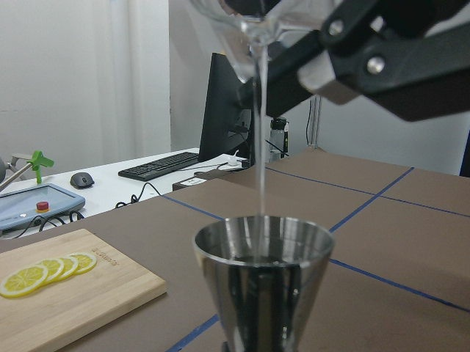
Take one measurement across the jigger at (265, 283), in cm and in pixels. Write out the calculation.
True size ≈ 5.1 cm
Endpoints: (207, 283), (319, 283)
Size in the image = 319 − 207 = 112 px
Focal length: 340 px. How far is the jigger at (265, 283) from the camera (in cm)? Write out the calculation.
Depth = focal length × true size / size in the image = 340 × 5.1 / 112 = 15.5 cm
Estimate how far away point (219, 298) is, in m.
0.156
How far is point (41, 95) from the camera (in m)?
2.367
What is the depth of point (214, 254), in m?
0.179
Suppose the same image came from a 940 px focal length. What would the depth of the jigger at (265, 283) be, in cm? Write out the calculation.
Depth = focal length × true size / size in the image = 940 × 5.1 / 112 = 42.8 cm
